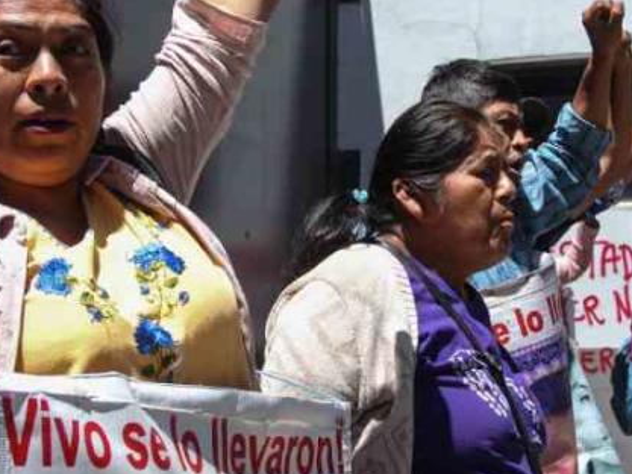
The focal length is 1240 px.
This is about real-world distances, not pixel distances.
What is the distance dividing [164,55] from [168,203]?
1.06ft

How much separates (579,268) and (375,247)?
8.44 feet

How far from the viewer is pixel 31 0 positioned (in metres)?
1.80

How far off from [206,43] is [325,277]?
457 mm

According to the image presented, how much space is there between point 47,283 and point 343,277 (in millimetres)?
660

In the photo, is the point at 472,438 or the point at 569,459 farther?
the point at 569,459

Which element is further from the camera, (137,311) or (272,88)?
(272,88)

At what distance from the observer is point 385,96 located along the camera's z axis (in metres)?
9.38

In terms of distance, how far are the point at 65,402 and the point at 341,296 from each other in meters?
0.74

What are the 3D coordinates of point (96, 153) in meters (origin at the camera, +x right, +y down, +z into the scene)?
(-0.32, -0.12, 1.90)

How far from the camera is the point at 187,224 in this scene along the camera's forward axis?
188cm

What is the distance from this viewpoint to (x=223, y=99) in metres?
2.10

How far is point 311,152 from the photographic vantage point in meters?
9.13

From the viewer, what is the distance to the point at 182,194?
2.10m

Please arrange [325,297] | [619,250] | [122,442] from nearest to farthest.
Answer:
[122,442], [325,297], [619,250]

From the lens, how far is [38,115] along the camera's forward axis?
5.79 ft

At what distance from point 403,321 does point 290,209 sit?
6581 mm

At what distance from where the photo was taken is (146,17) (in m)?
6.98

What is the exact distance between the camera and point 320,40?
9384 mm

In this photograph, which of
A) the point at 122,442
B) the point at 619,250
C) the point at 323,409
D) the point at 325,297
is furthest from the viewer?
the point at 619,250

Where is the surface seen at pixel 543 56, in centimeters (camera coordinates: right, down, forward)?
(164, -131, 886)

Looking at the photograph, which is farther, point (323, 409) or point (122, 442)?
point (323, 409)

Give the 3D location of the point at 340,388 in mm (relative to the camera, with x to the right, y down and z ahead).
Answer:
(41, 251, 2058)
